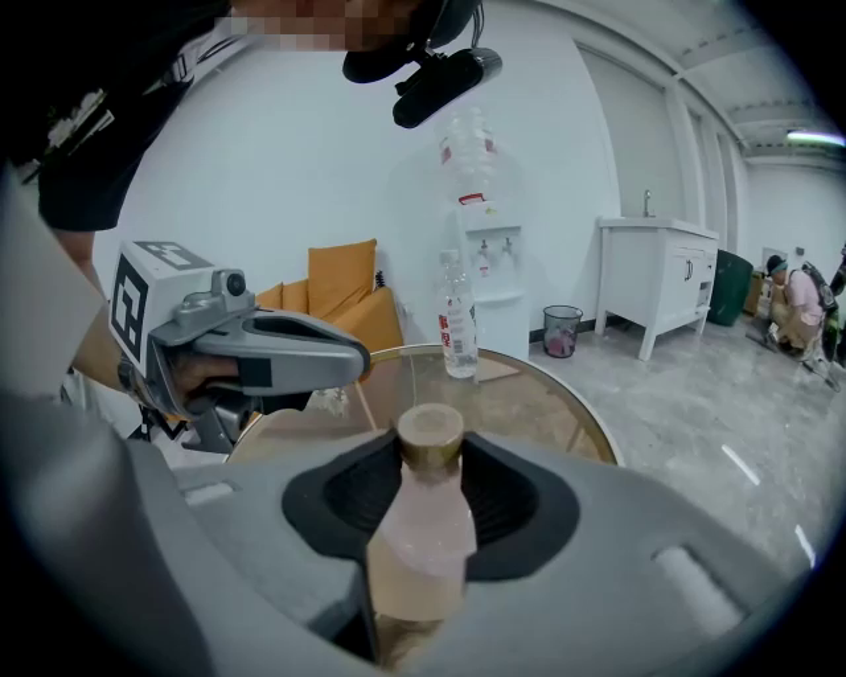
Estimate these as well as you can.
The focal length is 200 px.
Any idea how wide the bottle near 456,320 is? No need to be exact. Maybe 6 centimetres.
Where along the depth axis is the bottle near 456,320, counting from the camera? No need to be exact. Its depth is about 33 centimetres.
